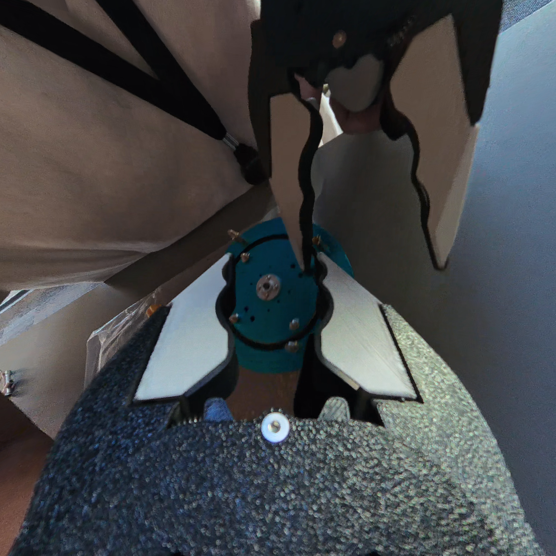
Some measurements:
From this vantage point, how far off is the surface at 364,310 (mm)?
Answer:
The camera is 89 millimeters from the surface at 364,310.
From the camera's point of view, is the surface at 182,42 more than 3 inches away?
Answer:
Yes
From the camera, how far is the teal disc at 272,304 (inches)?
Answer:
Roughly 6.8 inches from the viewpoint.
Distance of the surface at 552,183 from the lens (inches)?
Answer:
Roughly 5.6 inches.
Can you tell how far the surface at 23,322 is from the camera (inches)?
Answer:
Estimated at 83.1 inches.
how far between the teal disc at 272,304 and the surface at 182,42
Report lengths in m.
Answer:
Roughly 0.186 meters.
